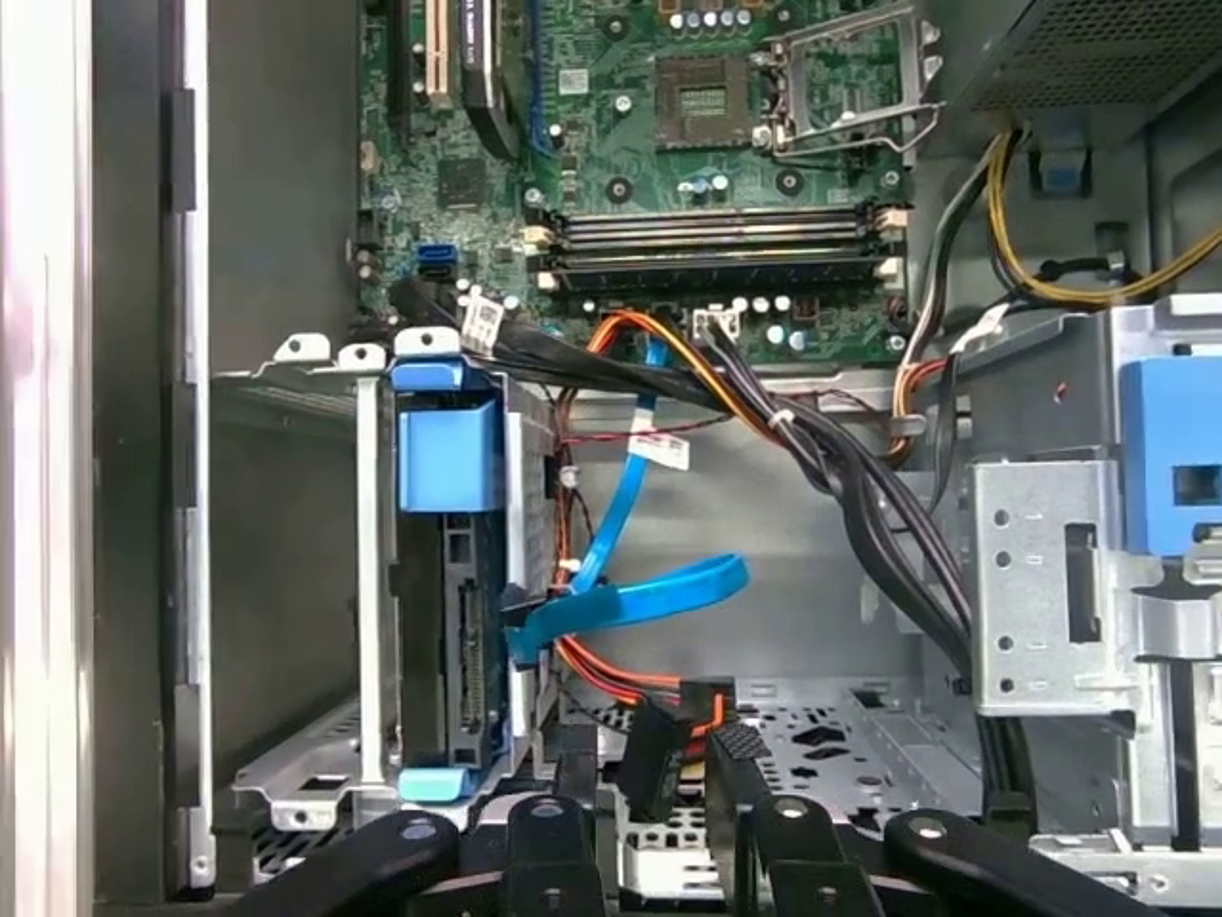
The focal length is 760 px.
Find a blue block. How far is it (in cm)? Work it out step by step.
Location: (1169, 392)
Endpoints: (1171, 358), (1171, 556)
Apparent span = 556 − 358 = 198 px
Physical span ≈ 4.5 cm
Distance = focal length × physical span ÷ apparent span = 760 × 4.5 ÷ 198 = 17.3 cm
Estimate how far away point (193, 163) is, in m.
0.193
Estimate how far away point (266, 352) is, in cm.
24.8
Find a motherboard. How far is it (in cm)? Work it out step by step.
Location: (583, 161)
Endpoints: (360, 171), (906, 186)
Apparent span = √((906 − 360)² + (186 − 171)²) = 546 px
Physical span ≈ 24.3 cm
Distance = focal length × physical span ÷ apparent span = 760 × 24.3 ÷ 546 = 33.8 cm
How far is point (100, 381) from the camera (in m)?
0.186
